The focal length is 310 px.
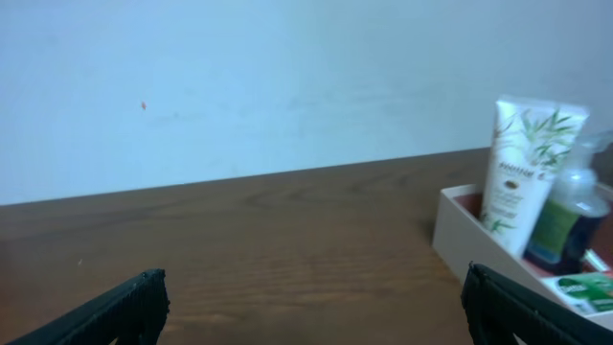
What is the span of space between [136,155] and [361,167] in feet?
1.48

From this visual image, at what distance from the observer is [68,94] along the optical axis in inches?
20.82

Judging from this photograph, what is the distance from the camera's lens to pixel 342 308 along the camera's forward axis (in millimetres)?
348

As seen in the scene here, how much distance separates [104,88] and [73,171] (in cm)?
18.3

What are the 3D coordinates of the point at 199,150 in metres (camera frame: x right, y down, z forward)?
(-0.215, -0.043, 0.613)

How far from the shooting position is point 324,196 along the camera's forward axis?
564mm

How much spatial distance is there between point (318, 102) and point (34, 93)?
1.609 feet

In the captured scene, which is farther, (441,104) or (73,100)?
(441,104)

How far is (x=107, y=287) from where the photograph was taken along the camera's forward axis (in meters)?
0.40

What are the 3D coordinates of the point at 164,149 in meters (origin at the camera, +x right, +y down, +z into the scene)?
(-0.280, -0.045, 0.601)

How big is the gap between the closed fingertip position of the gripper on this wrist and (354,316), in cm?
27.7

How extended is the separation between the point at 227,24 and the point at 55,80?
30.5cm

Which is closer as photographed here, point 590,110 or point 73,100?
point 73,100

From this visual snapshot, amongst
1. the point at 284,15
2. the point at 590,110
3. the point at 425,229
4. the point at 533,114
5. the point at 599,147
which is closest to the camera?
the point at 533,114

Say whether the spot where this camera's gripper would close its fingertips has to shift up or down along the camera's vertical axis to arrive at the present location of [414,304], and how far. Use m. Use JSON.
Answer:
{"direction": "down", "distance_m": 0.114}

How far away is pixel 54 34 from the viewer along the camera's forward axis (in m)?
0.49

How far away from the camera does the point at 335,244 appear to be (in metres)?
0.45

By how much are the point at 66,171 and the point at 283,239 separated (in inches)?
17.93

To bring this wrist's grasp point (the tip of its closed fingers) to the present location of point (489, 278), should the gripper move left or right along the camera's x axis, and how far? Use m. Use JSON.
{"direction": "right", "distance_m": 0.049}

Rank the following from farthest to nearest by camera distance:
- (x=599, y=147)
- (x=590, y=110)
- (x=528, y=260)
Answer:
1. (x=590, y=110)
2. (x=528, y=260)
3. (x=599, y=147)

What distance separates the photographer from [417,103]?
638mm

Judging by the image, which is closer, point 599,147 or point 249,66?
point 599,147

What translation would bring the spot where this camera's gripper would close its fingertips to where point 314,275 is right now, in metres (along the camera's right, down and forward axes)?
(0.008, 0.096, 0.300)

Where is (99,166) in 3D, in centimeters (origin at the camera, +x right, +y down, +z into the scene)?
(-40.5, -1.3, 59.5)

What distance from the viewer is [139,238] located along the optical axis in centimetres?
48.5

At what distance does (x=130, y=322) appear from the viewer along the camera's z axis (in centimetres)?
7.7

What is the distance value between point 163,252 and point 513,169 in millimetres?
459
